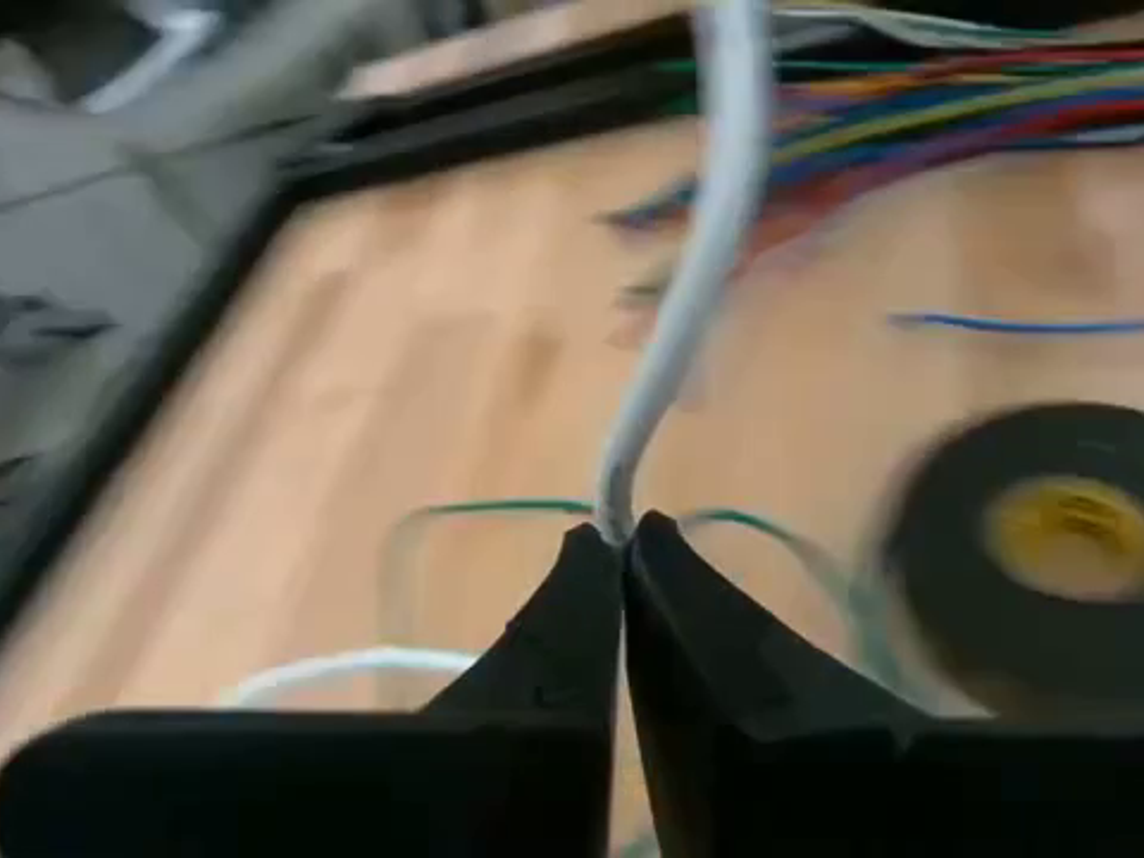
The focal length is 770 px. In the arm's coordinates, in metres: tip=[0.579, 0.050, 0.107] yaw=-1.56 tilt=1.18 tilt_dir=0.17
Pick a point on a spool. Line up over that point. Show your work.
Spool: at (1092, 539)
Where the gripper would land: (755, 819)
Gap right in the image ≈ 0.085 m
Gap up in the image ≈ 0.039 m
Image right, in the arm's axes = (cos(yaw), sin(yaw)) = (cos(-1.56), sin(-1.56)) = (0.011, -1.000)
Image up, in the arm's axes = (-sin(yaw), cos(yaw)) = (1.000, 0.011)
Move = gap right * image right + gap up * image up = 0.085 * (0.011, -1.000) + 0.039 * (1.000, 0.011) = (0.040, -0.085) m
New position = tip + move = (0.579, 0.050) + (0.040, -0.085) = (0.619, -0.035) m
Length of the move = sqrt(0.040^2 + (-0.085)^2) = 0.094 m
Lined up already (within 0.02 m)? 0.094 >= 0.02, so no
